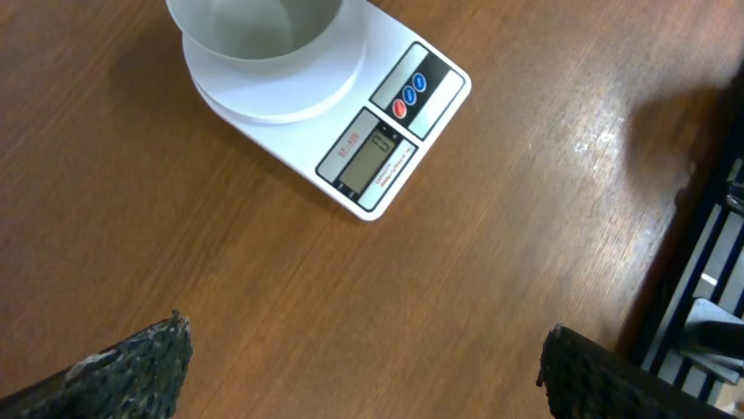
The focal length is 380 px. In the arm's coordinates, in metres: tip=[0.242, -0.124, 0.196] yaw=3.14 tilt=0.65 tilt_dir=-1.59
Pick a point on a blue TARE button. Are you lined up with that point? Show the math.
Blue TARE button: at (420, 80)
Spot straight below the gripper: (367, 302)
Gap right in the picture ~ 0.042 m
Gap up in the picture ~ 0.179 m
Picture right, in the arm's axes = (cos(yaw), sin(yaw)) = (cos(3.14), sin(3.14)) = (-1.000, 0.002)
Picture up, in the arm's axes = (-sin(yaw), cos(yaw)) = (-0.002, -1.000)
Move = gap right * picture right + gap up * picture up = 0.042 * (-1.000, 0.002) + 0.179 * (-0.002, -1.000) = (-0.042, -0.179) m
Goal = tip + move = (0.242, -0.124) + (-0.042, -0.179) = (0.200, -0.303) m
Length of the move = sqrt((-0.042)**2 + (-0.179)**2) = 0.184 m
Lined up (within 0.02 m)? 0.184 >= 0.02, so no
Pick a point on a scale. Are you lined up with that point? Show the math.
Scale: at (347, 109)
Spot straight below the gripper: (367, 302)
Gap right in the picture ~ -0.018 m
Gap up in the picture ~ 0.150 m
Picture right, in the arm's axes = (cos(yaw), sin(yaw)) = (cos(3.14), sin(3.14)) = (-1.000, 0.002)
Picture up, in the arm's axes = (-sin(yaw), cos(yaw)) = (-0.002, -1.000)
Move = gap right * picture right + gap up * picture up = -0.018 * (-1.000, 0.002) + 0.150 * (-0.002, -1.000) = (0.018, -0.150) m
Goal = tip + move = (0.242, -0.124) + (0.018, -0.150) = (0.260, -0.274) m
Length of the move = sqrt(0.018**2 + (-0.150)**2) = 0.151 m
Lined up (within 0.02 m)? 0.151 >= 0.02, so no
